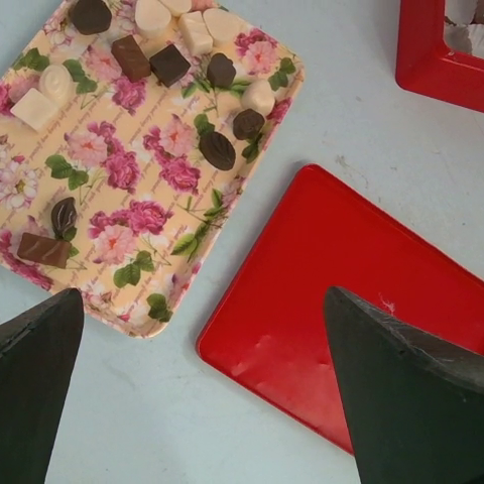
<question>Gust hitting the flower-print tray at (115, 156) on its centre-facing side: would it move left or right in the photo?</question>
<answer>Left</answer>
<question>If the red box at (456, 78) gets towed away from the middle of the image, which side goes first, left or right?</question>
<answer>Right</answer>
